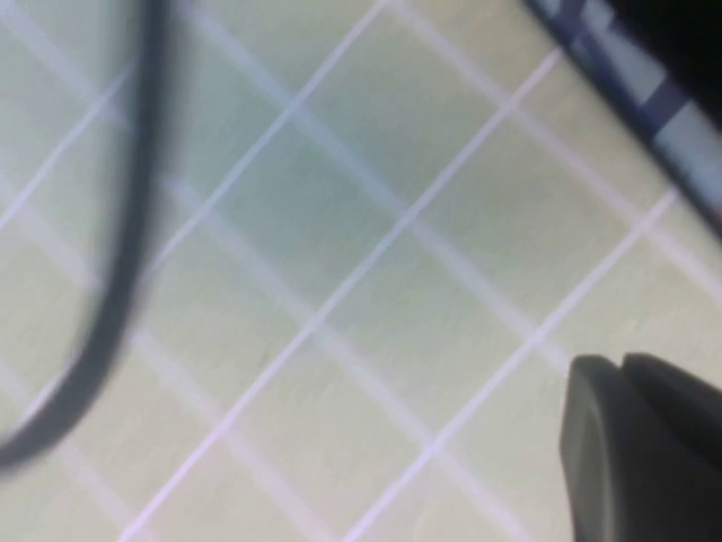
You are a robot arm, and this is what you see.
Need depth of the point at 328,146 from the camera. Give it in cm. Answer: 19.9
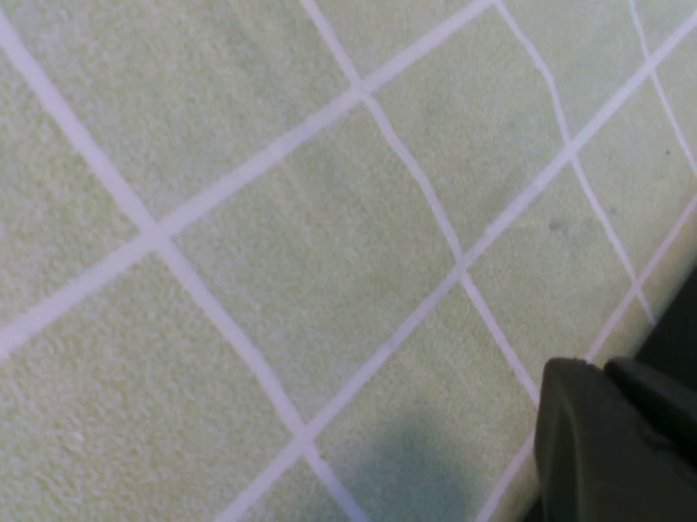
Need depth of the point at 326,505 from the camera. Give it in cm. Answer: 10.7
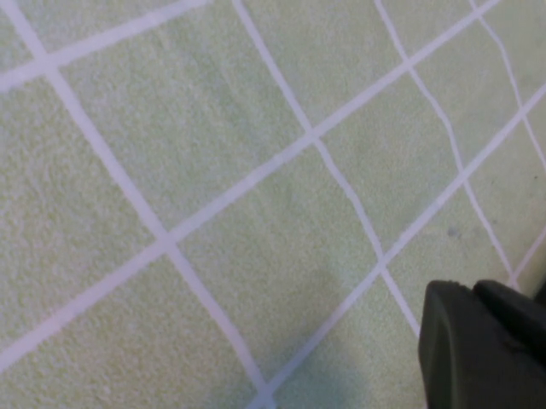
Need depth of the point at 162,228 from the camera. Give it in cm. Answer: 10.2
